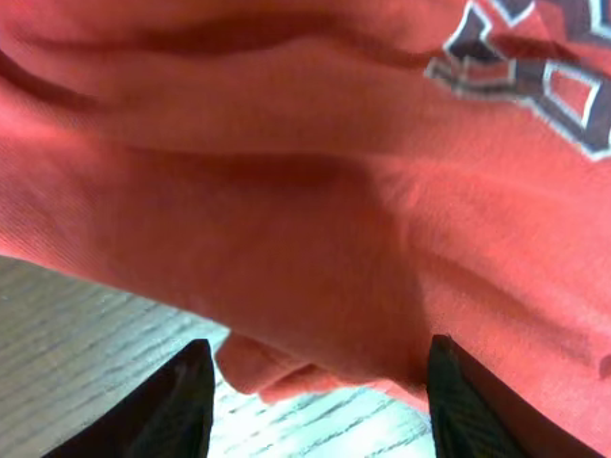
### Which way, and how far, should the hand shift sideways to be centered on the red fabric @ column 178, row 133?
[1] right 0.03 m
[2] left 0.03 m
2

### wrist camera vertical offset from the gripper axis to the red fabric @ column 178, row 133
[1] up 0.04 m
[2] down 0.04 m
1

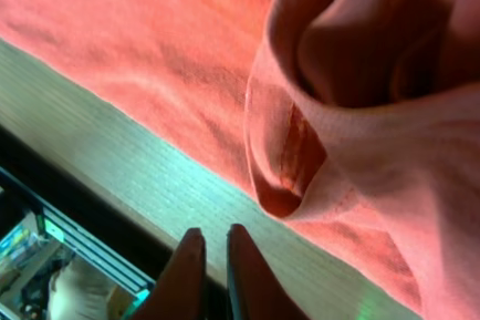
### Which way, and how far, should the hand shift sideways to be centered on the red fabric @ column 405, row 142?
[1] right 0.04 m
[2] left 0.04 m
1

### wrist camera vertical offset from the gripper axis to the red fabric @ column 405, row 142
[1] up 0.04 m
[2] down 0.04 m
1

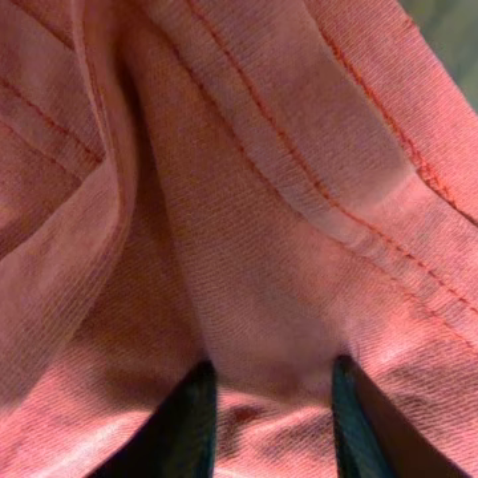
### wrist camera vertical offset from the gripper axis to the red fabric @ column 179, row 181
[1] down 0.05 m
[2] up 0.05 m
2

